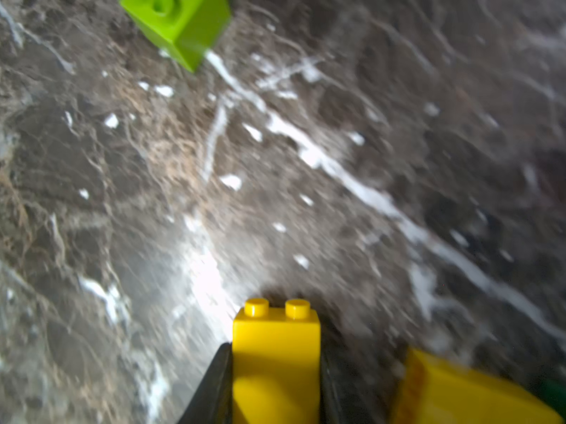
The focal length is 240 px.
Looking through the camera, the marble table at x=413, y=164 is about 10.1cm away.
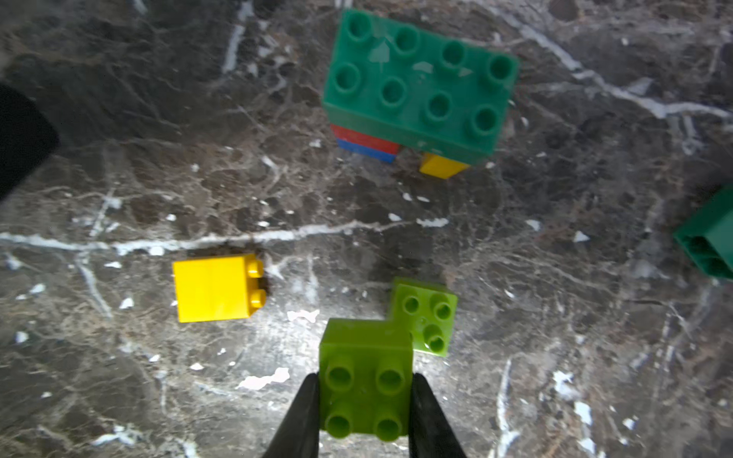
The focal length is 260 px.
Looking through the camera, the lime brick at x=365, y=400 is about 8.5cm away.
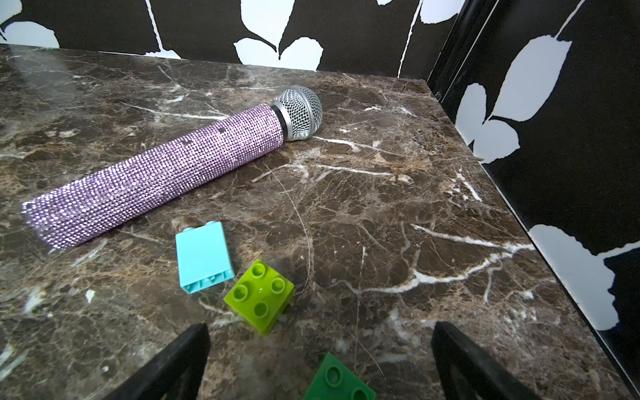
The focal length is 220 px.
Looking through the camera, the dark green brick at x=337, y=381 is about 12.2cm away.
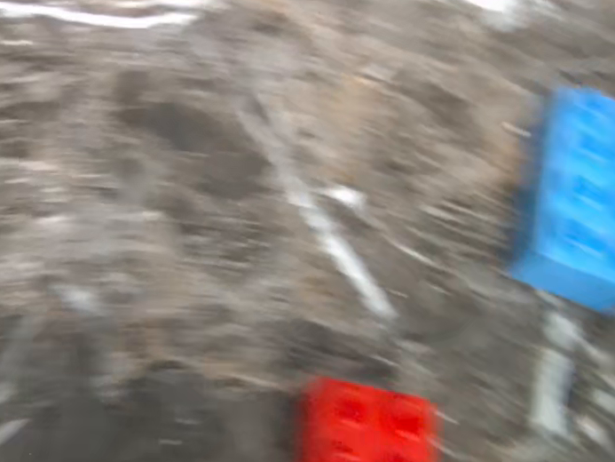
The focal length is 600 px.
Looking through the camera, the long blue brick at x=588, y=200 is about 22.1cm away.
